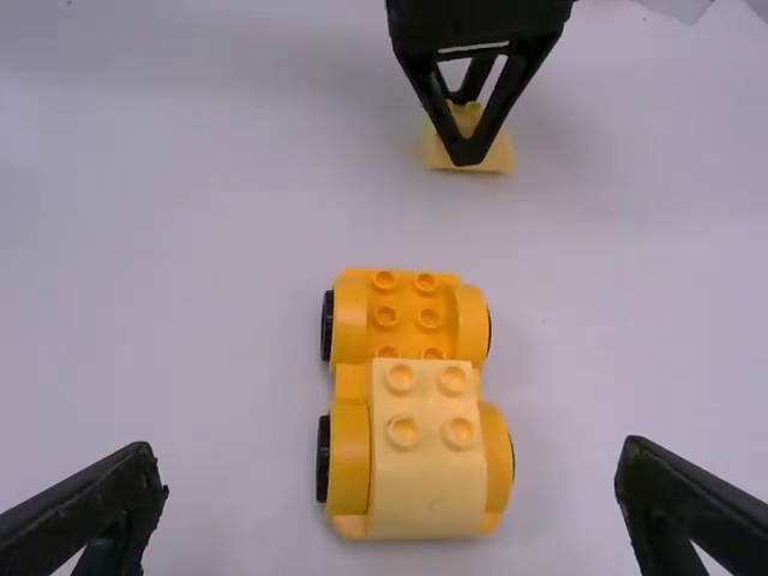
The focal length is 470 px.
Operator: Treating the picture as a map oriented with north at the top, which is further south: the small yellow block located at (499, 159) or the pale yellow block located at (430, 467)?
Robot: the pale yellow block
Operator: When handing tools across in bottom-to-top image order, which of the pale yellow block located at (430, 467) or the small yellow block located at (499, 159) passes over first?
Robot: the pale yellow block
Operator: If the small yellow block located at (499, 159) were slid left in the camera's view with the gripper held still, would the two get closer?
Robot: yes
